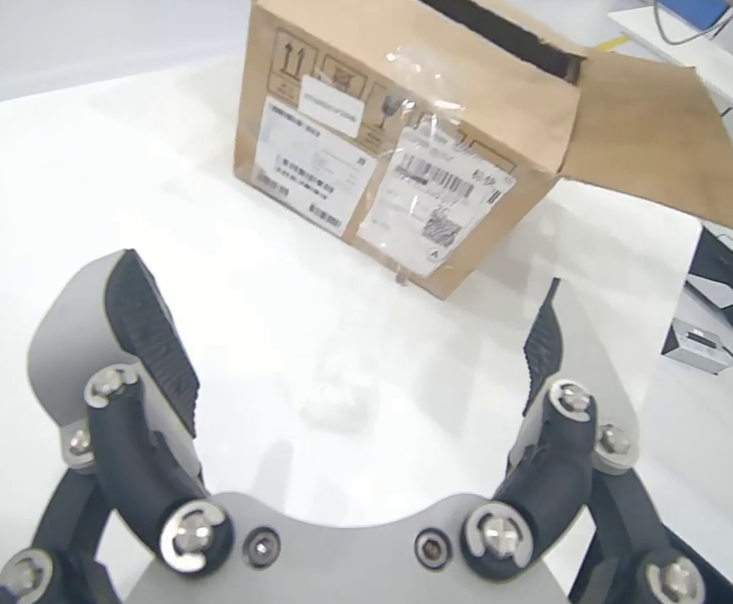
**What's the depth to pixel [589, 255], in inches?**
19.7 in from the camera.

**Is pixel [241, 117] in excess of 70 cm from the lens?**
no

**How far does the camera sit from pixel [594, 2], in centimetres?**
Looks like 406.6 cm.

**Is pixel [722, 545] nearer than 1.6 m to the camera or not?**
yes

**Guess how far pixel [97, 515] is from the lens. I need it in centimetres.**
Approximately 7.9 cm.

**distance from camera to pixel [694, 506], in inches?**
Roughly 29.4 in.

